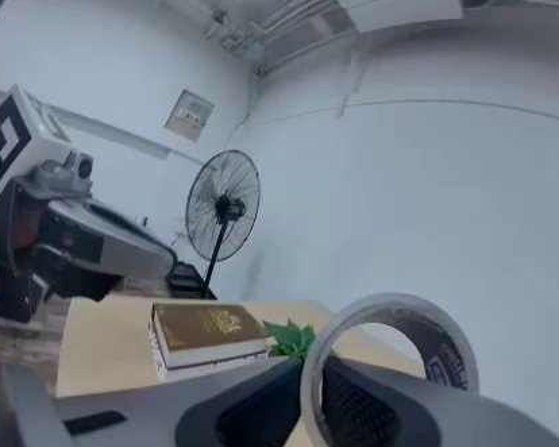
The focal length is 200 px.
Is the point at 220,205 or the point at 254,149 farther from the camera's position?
the point at 254,149

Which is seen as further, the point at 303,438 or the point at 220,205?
the point at 220,205

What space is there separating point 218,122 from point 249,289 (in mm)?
2217

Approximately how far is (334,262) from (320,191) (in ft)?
1.705

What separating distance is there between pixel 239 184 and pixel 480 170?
1373 mm

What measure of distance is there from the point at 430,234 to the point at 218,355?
3.138 ft

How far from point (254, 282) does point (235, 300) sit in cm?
32.1

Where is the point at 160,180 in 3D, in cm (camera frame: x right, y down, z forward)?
(-150.7, -56.9, 248.0)

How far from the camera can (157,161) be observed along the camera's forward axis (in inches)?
95.74

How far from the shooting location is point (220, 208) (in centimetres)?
144.3

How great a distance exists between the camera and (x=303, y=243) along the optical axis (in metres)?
1.366

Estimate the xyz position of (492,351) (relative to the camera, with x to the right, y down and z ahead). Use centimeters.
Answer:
(82.1, 47.7, 43.6)

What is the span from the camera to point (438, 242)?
2.468 feet

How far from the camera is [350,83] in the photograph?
1.470 m

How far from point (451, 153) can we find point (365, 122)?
639 millimetres

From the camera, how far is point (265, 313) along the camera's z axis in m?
0.710

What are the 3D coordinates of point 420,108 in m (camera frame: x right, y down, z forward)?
(0.810, -0.728, 0.999)

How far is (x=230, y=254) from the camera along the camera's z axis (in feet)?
4.644

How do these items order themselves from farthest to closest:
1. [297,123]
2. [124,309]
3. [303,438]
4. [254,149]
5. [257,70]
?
[257,70] → [254,149] → [297,123] → [124,309] → [303,438]

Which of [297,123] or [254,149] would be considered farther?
[254,149]

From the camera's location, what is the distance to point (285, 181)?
171.7 centimetres

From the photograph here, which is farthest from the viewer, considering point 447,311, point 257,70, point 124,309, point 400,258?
point 257,70

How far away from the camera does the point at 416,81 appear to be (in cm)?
107.1
